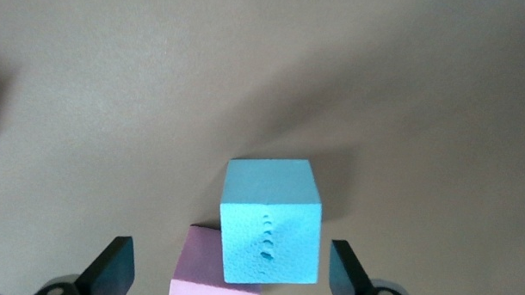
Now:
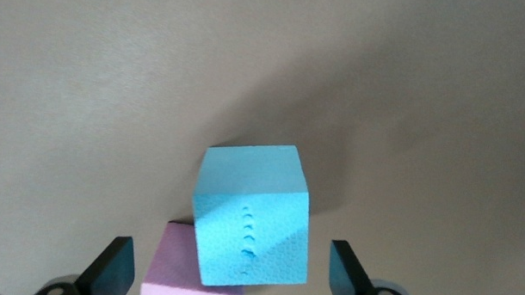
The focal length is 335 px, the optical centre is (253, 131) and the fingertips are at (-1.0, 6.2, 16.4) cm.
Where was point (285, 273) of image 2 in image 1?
[298, 273]
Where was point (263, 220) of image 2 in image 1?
[281, 227]
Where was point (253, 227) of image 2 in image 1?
[271, 233]
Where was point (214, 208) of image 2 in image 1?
[238, 215]
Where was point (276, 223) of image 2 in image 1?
[292, 229]
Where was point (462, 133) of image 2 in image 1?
[460, 146]
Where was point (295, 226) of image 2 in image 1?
[308, 233]
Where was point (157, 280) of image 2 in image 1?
[183, 277]
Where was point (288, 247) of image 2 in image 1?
[302, 251]
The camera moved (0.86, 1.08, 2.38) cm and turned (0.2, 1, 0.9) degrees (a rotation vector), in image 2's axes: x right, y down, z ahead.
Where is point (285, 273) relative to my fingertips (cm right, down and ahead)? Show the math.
In image 1: (298, 273)
Lens distortion: small
With the camera's turn undone = (298, 273) rotated by (-0.2, -1, -0.9) degrees = (294, 273)
Parallax in x = 294 − 285 = 9 px, too small to triangulate
Depth by eye ≈ 18.1 cm
Right of the camera = (x − centre x) × depth / focal length = (285 − 253) × 18.1 / 335 = 1.7 cm
Down from the camera = (y − centre y) × depth / focal length = (273 − 131) × 18.1 / 335 = 7.7 cm
Offset = (right, down, depth) − fingertips = (1.7, 7.7, 18.1) − (-1.0, 6.2, 16.4) = (2.7, 1.5, 1.7) cm
If I closed now, would that point be between the fingertips? no
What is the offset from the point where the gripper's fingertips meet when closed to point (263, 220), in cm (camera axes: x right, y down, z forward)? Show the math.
In image 1: (281, 227)
Lens distortion: small
With the camera's turn undone = (281, 227) rotated by (-0.2, -1, -0.9) degrees = (277, 228)
Parallax in x = 277 − 263 = 14 px
Pixels from centre = 277 − 253 = 24 px
Depth = (focal length × move right − pixels from centre × move ahead) / parallax = (335 × 0.86 − 24 × 2.38) / 14 = (288.1 − 57.12) / 14 = 230.98 / 14 = 16.5 cm
Right of the camera = (x − centre x) × depth / focal length = (263 − 253) × 16.5 / 335 = 0.5 cm
Down from the camera = (y − centre y) × depth / focal length = (220 − 131) × 16.5 / 335 = 4.4 cm
Offset = (right, down, depth) − fingertips = (0.5, 4.4, 16.5) − (-1.0, 6.2, 16.4) = (1.5, -1.8, 0.1) cm
If I closed now, would that point be between the fingertips? maybe
